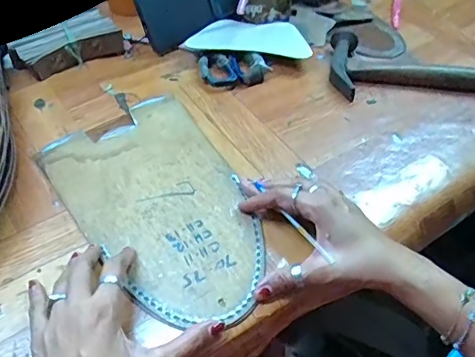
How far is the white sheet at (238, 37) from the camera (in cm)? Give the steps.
Opposite edges: (185, 40), (312, 51)
Actual size ≈ 17.3 cm
Size in pixels = √((312 − 185)² + (51 − 40)²) = 127 px
Focal length ≈ 480 px
Depth = focal length × actual size / size in pixels = 480 × 17.3 / 127 = 65.4 cm
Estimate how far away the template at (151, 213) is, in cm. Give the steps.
Opposite edges: (112, 131), (240, 323)
Actual size ≈ 22.8 cm
Size in pixels = √((240 − 112)² + (323 − 131)²) = 231 px
Depth = focal length × actual size / size in pixels = 480 × 22.8 / 231 = 47.4 cm
